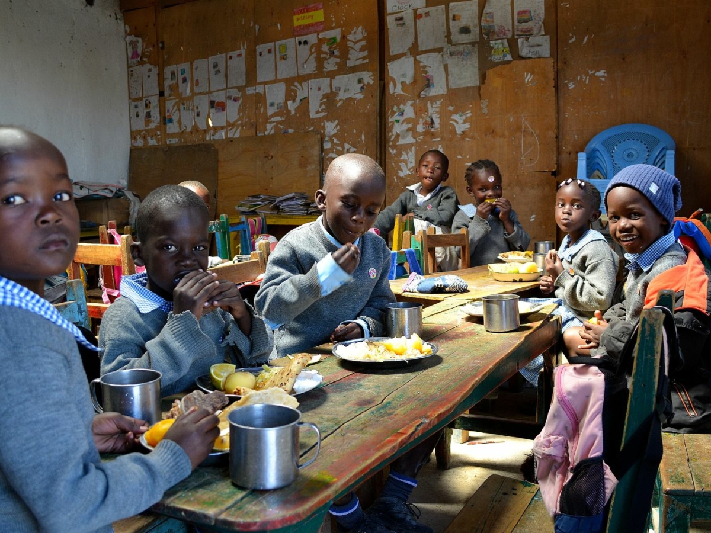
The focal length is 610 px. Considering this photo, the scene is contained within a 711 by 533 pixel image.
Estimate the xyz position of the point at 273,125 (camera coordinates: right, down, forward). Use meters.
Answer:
(-0.94, -1.61, 7.03)

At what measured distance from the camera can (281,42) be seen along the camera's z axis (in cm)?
686

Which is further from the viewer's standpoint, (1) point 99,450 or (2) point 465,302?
(2) point 465,302

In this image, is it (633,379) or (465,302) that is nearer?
(633,379)

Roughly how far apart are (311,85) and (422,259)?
11.3 ft

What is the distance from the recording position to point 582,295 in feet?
9.68

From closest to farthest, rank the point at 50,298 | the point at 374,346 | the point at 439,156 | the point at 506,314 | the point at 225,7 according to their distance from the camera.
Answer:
the point at 374,346
the point at 506,314
the point at 50,298
the point at 439,156
the point at 225,7

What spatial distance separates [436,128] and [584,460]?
486 cm

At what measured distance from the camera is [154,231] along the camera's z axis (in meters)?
1.68

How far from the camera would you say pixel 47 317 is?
2.96 feet

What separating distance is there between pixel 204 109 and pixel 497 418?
5.83 m

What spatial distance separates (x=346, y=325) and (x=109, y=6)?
7.27 m

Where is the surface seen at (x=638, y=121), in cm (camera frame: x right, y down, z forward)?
(250, -128, 542)

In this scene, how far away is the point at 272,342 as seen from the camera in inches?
71.0

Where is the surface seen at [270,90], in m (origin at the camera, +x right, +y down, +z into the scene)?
(-0.96, -1.99, 6.98)

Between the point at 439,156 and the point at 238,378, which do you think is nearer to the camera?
the point at 238,378

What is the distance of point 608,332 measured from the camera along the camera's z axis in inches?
79.1

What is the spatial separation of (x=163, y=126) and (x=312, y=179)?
229 centimetres

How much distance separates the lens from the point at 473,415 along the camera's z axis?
288 cm

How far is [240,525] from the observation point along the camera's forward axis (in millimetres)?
905

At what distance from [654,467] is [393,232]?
3927 mm

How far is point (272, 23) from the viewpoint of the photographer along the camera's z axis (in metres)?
6.90

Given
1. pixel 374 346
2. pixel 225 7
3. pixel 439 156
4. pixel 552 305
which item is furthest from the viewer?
pixel 225 7
